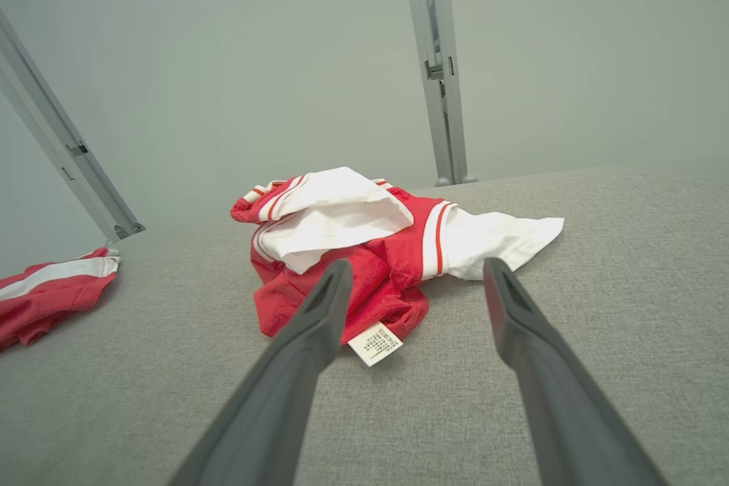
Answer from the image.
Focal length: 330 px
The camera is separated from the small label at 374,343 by 0.221 meters.
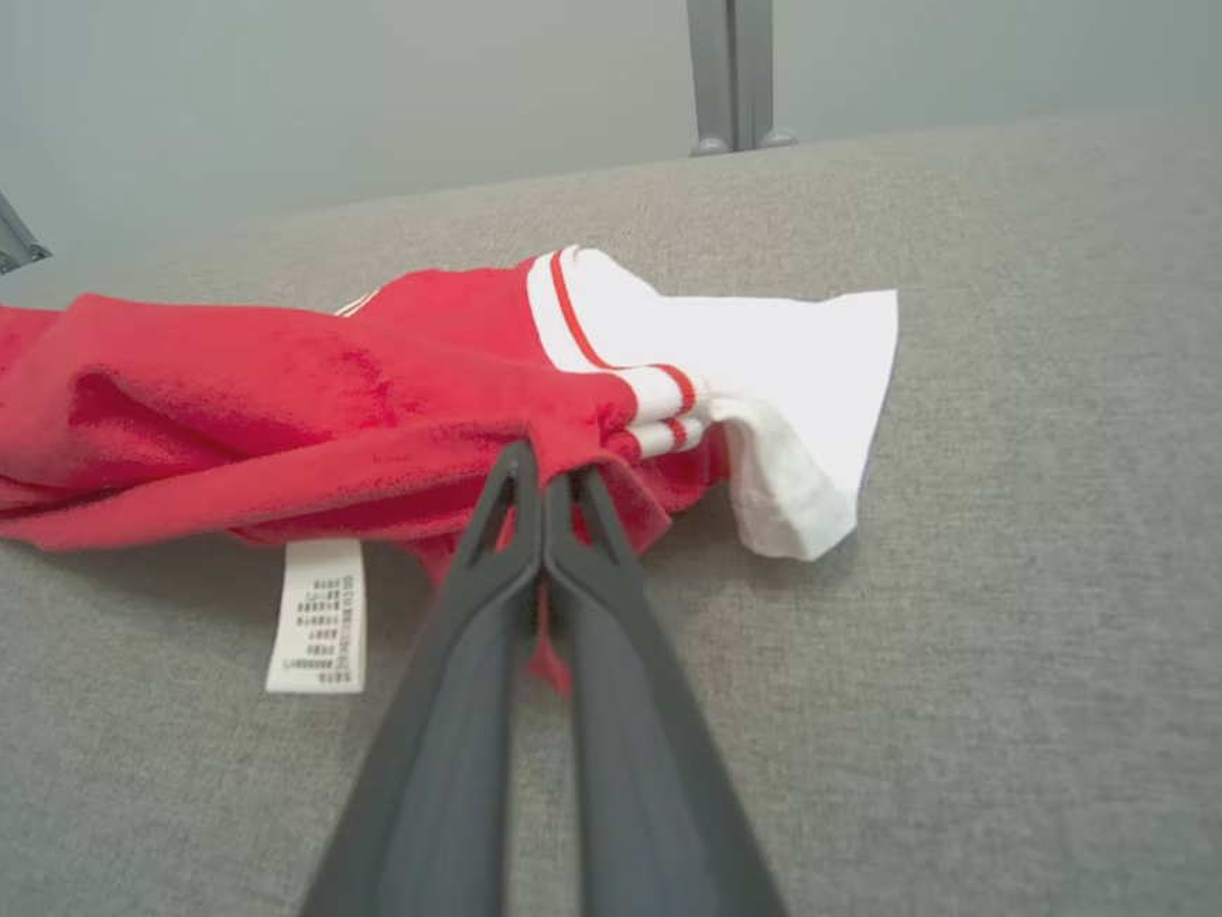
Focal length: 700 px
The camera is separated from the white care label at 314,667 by 0.135 meters.
